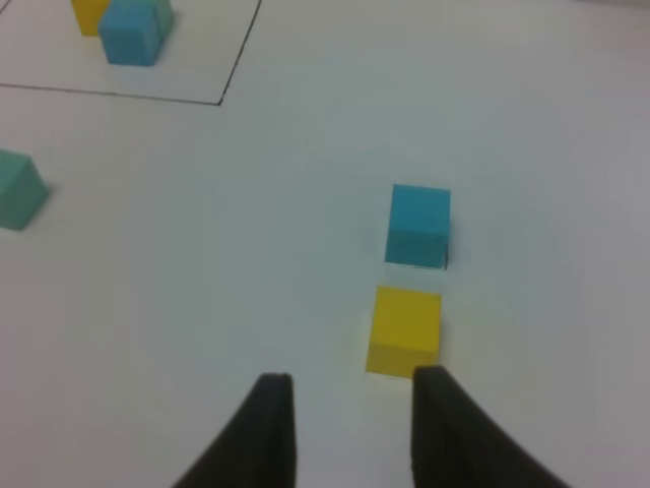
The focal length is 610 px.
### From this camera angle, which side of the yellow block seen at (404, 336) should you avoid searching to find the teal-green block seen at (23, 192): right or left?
Right

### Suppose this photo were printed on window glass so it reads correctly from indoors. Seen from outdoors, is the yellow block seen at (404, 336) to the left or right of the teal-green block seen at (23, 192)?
Left

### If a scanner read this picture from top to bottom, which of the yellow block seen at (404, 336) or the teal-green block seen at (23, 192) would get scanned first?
The teal-green block

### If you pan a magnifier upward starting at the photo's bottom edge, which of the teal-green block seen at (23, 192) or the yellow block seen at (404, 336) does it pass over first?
The yellow block

